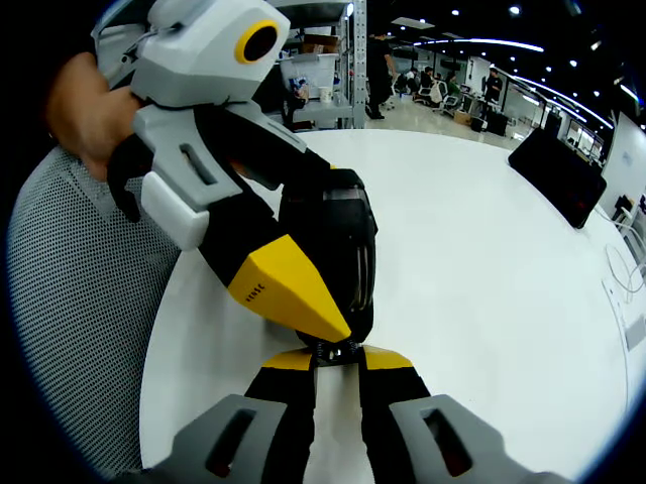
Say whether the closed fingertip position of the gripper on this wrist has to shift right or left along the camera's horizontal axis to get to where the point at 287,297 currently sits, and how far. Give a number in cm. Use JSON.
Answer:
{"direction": "left", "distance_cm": 1.9}

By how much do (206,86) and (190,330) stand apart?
163 mm

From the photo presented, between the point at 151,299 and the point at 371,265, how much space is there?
0.734 feet

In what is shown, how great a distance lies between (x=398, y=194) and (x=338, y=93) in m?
1.121

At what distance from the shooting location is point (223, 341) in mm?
127

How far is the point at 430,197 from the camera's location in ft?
0.752

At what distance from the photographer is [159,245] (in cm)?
18.3

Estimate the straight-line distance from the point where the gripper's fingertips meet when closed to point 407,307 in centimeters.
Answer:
5.6

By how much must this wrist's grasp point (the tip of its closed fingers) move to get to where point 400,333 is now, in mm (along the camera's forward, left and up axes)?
(3, -41, 5)

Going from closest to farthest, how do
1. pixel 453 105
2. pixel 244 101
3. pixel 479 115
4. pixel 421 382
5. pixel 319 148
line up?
pixel 421 382
pixel 244 101
pixel 319 148
pixel 479 115
pixel 453 105

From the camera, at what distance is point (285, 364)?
0.083 m

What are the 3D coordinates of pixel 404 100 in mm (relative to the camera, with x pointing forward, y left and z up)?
(3883, -1682, 3390)

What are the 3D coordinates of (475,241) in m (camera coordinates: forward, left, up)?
(0.180, -0.145, 0.006)

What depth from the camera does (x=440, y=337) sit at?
0.123 m

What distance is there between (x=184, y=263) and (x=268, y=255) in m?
0.163

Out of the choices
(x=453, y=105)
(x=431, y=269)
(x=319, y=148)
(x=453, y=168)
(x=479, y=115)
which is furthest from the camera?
(x=453, y=105)

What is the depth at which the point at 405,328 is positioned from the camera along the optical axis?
130 mm

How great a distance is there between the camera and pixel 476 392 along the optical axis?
3.59 inches

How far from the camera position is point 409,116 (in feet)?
10.298

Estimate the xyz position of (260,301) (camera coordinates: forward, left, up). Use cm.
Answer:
(7.5, 2.6, -2.0)

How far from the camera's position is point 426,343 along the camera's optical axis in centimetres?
12.1

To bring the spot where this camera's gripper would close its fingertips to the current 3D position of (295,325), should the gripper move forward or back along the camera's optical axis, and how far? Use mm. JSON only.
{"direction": "back", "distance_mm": 45}

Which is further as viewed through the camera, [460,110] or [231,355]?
[460,110]

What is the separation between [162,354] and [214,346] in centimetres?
5.4

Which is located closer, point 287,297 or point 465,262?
point 287,297

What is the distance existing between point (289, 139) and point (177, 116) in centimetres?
7.8
